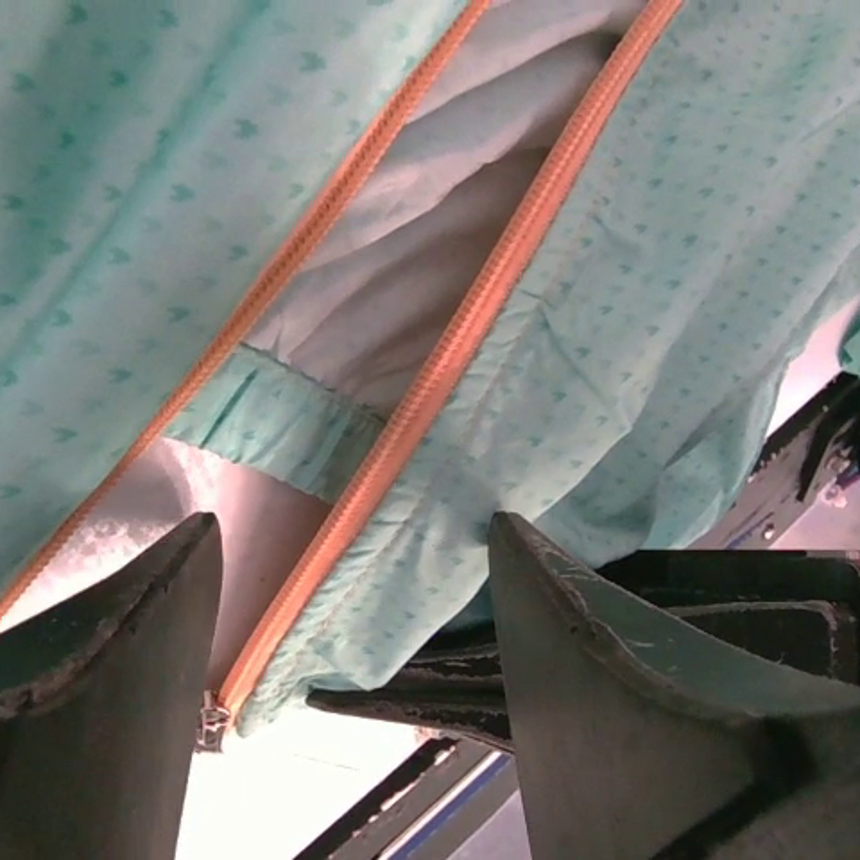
For the zipper tape near (461, 341), what's the left/right correction for the gripper?
right by 2.0 cm

What's the along-axis gap between the gripper tips and the zipper tape near (461, 341)?
around 2.4 cm

